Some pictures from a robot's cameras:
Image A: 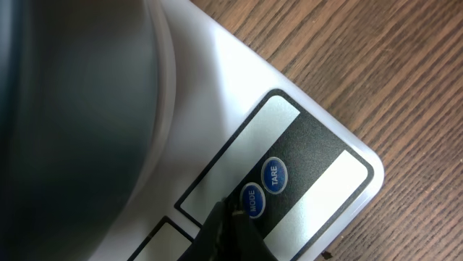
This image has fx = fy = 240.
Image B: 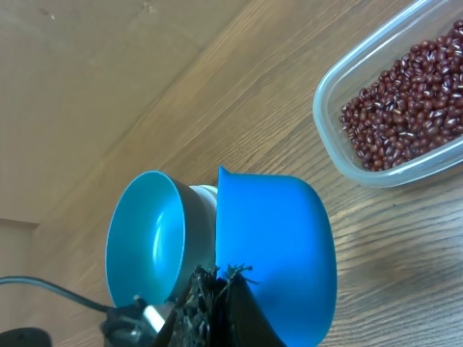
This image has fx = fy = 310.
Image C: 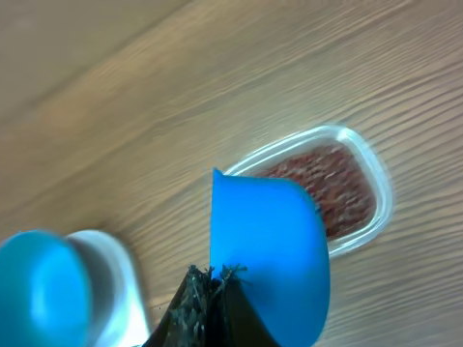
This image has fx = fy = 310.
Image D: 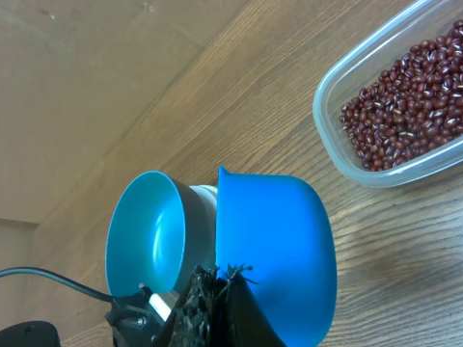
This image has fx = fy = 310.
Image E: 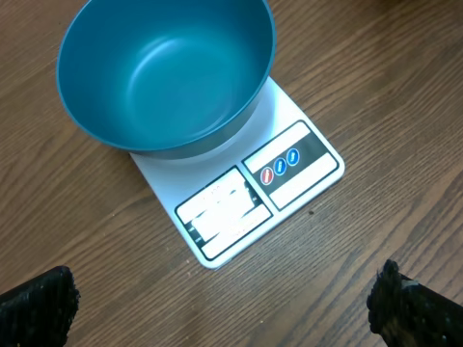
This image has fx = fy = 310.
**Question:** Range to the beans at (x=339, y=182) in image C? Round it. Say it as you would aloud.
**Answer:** Thirty-two centimetres

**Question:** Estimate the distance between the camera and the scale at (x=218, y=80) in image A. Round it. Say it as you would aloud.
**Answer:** Ten centimetres

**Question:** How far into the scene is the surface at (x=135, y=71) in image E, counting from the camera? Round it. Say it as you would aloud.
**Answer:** Thirty centimetres

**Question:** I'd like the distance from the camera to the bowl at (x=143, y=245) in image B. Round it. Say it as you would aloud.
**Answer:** Forty-three centimetres

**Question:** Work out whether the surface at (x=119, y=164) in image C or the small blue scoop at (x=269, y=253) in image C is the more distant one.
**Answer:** The surface at (x=119, y=164) in image C

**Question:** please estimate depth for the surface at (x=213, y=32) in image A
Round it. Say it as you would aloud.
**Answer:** Ten centimetres

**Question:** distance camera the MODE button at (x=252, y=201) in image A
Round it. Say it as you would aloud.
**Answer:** Ten centimetres

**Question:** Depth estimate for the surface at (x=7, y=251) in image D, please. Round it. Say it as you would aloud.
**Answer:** Ninety-one centimetres

